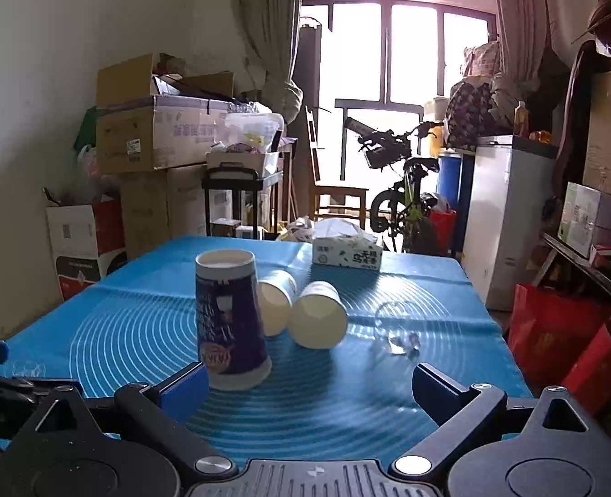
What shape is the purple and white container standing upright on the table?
Cylindrical

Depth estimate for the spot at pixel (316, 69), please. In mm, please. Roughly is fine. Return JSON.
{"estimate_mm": 2225}

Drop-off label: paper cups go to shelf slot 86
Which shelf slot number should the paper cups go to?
Slot 86

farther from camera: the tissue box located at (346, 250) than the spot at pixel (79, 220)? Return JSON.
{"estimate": false}

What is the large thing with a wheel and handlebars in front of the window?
A bicycle

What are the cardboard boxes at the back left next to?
The wall

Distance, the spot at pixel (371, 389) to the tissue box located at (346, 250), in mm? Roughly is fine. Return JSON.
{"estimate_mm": 337}

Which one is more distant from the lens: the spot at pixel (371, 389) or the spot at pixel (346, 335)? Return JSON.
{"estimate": "spot at pixel (346, 335)"}

